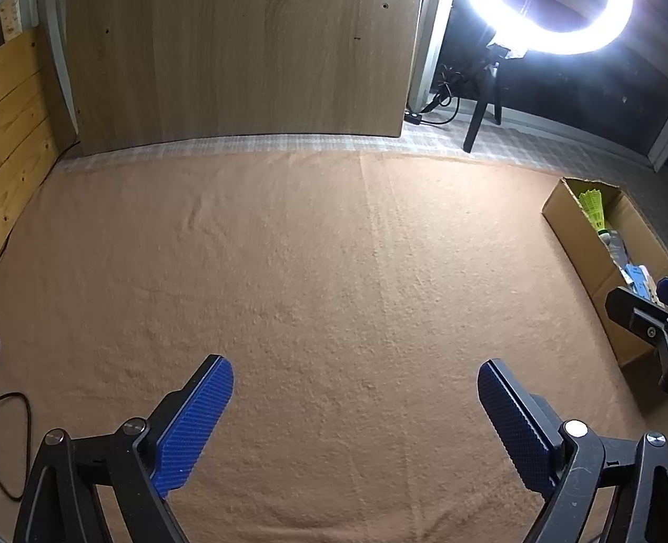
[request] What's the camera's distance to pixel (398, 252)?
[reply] 32.7 centimetres
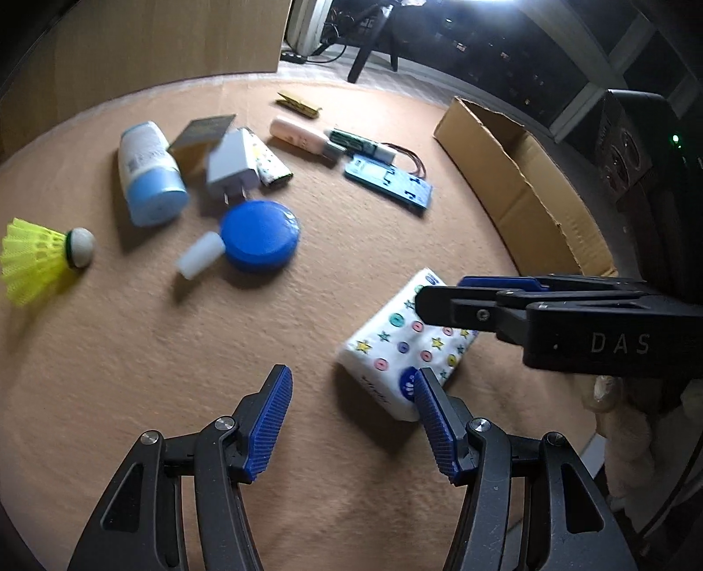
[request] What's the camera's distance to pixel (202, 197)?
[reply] 16.3 centimetres
